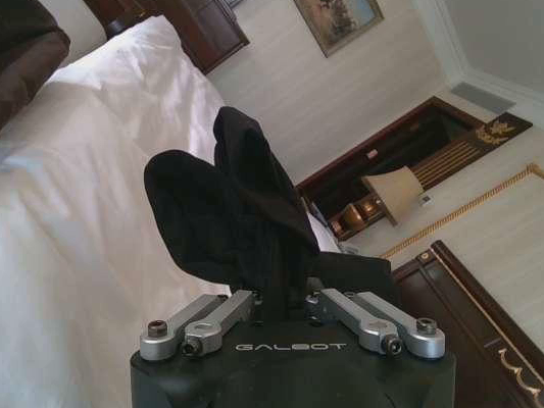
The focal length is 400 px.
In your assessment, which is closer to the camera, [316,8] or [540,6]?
[540,6]

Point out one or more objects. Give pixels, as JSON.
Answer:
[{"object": "shirt", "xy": [236, 204]}]

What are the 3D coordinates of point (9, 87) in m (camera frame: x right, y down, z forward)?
(-0.231, -0.103, 0.341)

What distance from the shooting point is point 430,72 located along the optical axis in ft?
12.558

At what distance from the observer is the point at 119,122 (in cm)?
56.7

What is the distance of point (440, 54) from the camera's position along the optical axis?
372.7 centimetres

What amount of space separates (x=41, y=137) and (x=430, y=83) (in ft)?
13.295

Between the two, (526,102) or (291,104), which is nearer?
(526,102)

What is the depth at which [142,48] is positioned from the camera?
975 mm

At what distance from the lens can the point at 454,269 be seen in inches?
97.17

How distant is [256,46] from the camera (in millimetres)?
3424

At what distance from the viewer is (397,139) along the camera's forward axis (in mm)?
3962

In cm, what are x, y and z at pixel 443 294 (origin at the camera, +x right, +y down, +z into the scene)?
(101.5, 53.5, 242.7)

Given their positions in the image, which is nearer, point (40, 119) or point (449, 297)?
point (40, 119)

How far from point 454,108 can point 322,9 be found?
1.449 metres

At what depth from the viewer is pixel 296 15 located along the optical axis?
131.91 inches

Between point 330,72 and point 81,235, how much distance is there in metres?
3.601

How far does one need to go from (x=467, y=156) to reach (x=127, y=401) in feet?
10.652
